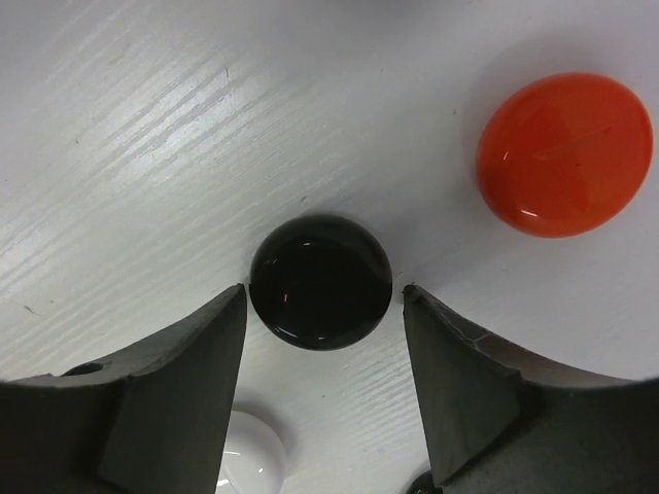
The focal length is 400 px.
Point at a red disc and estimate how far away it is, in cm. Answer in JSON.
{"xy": [566, 146], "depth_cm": 11.3}
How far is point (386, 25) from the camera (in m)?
0.122
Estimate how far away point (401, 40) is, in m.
0.124
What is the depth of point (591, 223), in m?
0.122
